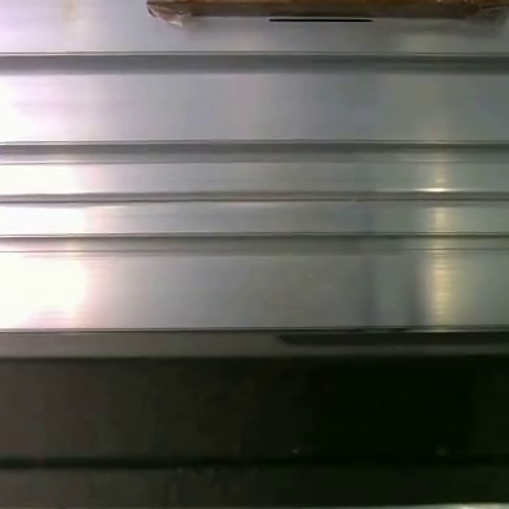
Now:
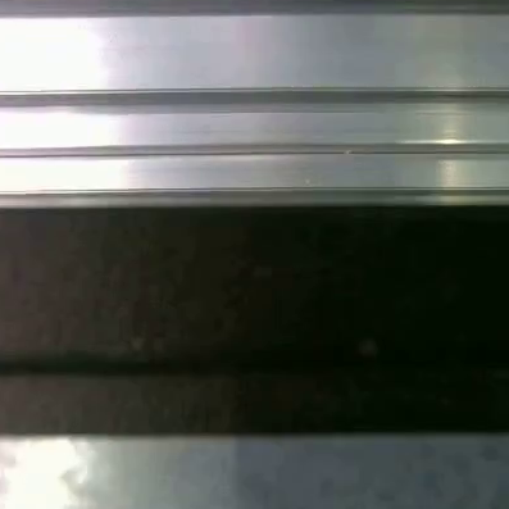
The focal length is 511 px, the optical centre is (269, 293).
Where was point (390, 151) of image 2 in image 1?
[389, 202]
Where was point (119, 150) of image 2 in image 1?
[116, 197]
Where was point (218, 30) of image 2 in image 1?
[218, 82]
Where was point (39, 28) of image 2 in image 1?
[39, 78]
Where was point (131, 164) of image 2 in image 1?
[127, 210]
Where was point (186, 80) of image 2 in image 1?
[186, 130]
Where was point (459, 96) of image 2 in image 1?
[457, 149]
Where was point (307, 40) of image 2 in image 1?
[306, 92]
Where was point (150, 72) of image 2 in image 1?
[150, 122]
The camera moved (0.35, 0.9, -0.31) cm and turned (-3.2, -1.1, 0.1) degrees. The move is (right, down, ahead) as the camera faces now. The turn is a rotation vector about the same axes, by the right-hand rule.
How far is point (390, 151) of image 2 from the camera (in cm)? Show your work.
Match in image 1: (389, 202)
Lens distortion: small
Corrected for the turn = (389, 202) rotated by (3.2, 1.1, -0.1) degrees = (401, 171)
Shift in y = 171 - 151 = 20 px
Pixels from centre = 171 - 293 = -122 px
Depth = (focal length × move down - pixels from centre × move ahead) / shift = (511 × 0.9 - (-122) × (-0.31)) / 20 = (459.9 - 37.82) / 20 = 422.08 / 20 = 21.1 cm
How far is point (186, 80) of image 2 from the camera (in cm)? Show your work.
Match in image 1: (186, 130)
Lens distortion: small
Corrected for the turn = (186, 130) rotated by (3.2, 1.1, -0.1) degrees = (194, 99)
Shift in y = 99 - 80 = 19 px
Pixels from centre = 99 - 293 = -194 px
Depth = (focal length × move down - pixels from centre × move ahead) / shift = (511 × 0.9 - (-194) × (-0.31)) / 19 = (459.9 - 60.14) / 19 = 399.76 / 19 = 21.0 cm
